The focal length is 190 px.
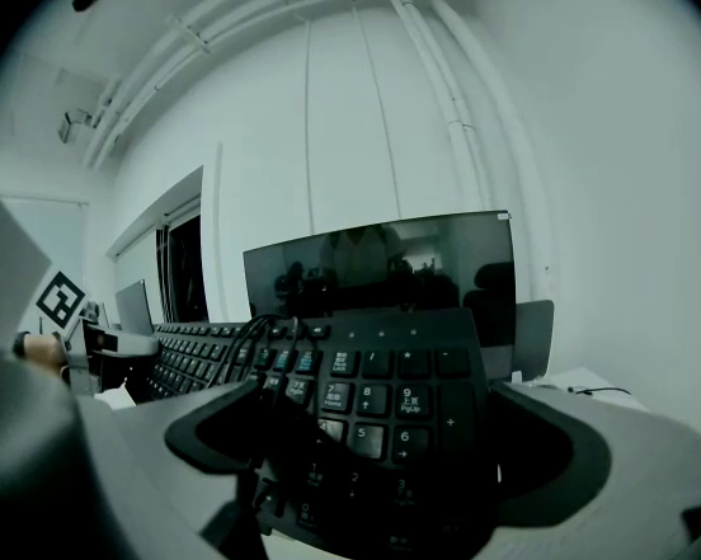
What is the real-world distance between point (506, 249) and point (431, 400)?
14.52 inches

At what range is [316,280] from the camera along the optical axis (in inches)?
16.57

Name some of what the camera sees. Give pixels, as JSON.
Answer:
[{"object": "keyboard", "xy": [391, 391]}, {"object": "dark cable", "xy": [238, 342]}]

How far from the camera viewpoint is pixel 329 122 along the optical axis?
0.639 m

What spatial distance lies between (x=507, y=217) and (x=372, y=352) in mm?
395

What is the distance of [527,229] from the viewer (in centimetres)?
45.3

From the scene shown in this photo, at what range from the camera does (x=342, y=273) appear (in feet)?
1.324

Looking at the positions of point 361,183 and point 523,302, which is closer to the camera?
point 523,302

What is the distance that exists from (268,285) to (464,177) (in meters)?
0.608

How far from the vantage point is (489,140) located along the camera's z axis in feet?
1.608

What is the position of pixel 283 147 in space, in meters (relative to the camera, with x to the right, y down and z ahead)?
(-0.279, -0.541, 0.688)

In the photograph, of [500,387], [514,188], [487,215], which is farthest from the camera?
[514,188]

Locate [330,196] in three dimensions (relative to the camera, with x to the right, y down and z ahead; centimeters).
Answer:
(-7.1, -29.4, 64.5)

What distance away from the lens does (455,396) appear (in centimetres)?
7.7

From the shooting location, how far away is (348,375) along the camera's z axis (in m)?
0.099

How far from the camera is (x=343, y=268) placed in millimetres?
402

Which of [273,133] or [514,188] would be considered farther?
[273,133]

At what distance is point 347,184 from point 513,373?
0.789 m
